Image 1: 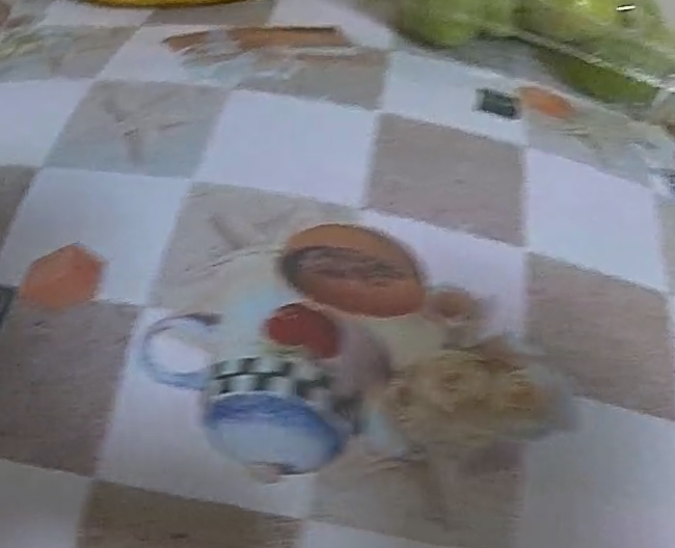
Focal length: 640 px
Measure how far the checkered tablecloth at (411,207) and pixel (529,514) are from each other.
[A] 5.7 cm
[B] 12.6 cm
B
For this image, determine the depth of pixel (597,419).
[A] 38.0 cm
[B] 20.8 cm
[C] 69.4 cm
B
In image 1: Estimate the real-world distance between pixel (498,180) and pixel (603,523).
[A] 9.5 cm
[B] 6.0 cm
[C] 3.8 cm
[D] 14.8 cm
D
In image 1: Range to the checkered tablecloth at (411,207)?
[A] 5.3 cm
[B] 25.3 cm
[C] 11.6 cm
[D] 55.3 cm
B
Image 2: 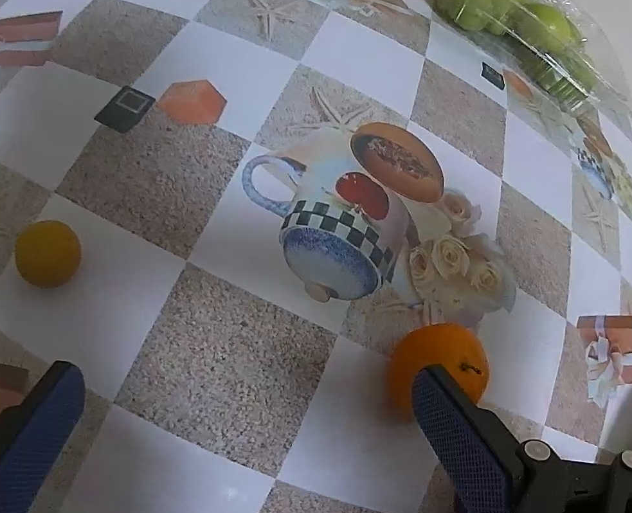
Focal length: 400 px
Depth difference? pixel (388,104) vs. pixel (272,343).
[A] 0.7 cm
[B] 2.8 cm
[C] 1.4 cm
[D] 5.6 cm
D
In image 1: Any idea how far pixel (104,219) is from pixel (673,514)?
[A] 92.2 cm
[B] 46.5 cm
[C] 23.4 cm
C
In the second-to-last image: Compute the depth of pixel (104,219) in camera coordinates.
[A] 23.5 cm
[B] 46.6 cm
A
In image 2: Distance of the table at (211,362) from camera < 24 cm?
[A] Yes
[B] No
A
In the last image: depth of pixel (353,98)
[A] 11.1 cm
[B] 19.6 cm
B
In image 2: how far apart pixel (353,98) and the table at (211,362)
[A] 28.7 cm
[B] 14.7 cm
B
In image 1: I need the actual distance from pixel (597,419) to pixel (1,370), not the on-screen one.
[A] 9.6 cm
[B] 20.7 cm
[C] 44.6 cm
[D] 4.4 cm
B
